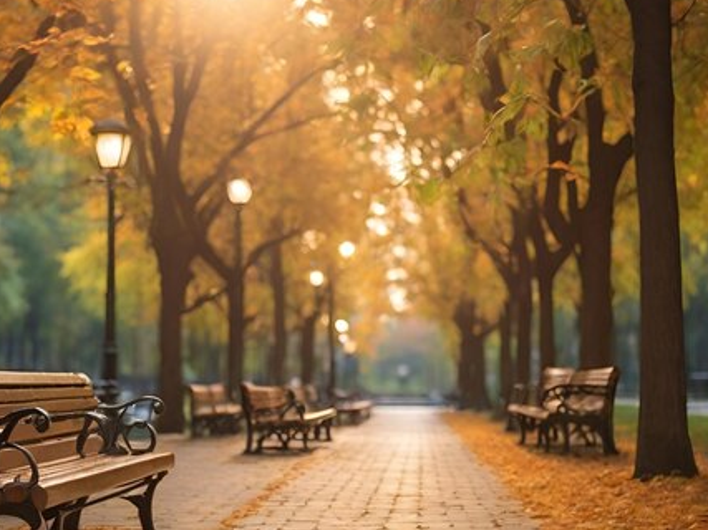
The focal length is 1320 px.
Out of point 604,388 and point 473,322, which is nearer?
point 604,388

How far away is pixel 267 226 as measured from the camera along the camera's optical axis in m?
36.5

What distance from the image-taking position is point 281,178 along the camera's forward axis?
31.7 meters

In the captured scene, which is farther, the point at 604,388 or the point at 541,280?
the point at 541,280

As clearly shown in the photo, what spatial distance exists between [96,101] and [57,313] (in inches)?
2223

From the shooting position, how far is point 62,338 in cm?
7486

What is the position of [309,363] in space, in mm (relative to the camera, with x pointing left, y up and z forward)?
(1545, -3404, 45301)

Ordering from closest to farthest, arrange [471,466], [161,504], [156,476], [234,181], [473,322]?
[156,476], [161,504], [471,466], [234,181], [473,322]

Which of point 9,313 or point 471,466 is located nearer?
point 471,466

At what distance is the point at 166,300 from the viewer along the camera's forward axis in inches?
1028

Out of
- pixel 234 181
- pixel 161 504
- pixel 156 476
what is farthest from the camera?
pixel 234 181

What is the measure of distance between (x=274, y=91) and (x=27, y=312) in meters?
42.9

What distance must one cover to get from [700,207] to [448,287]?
914 inches

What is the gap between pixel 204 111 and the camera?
93.0 feet

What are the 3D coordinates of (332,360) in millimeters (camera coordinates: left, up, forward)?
(664, -2936, 40465)

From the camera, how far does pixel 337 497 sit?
12.4m

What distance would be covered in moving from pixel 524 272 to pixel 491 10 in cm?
1776

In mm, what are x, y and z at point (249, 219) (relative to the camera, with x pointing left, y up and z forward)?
(2964, 1294, 37247)

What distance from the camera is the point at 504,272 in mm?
35548

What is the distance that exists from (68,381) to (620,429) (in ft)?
65.9

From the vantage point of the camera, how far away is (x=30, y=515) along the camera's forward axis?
22.2 feet

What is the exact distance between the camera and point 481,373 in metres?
50.9

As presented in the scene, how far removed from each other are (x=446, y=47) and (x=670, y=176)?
2.55 meters
